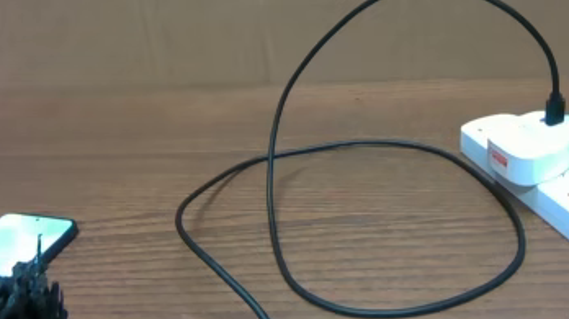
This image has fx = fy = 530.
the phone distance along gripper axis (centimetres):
25
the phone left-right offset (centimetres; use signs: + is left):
25
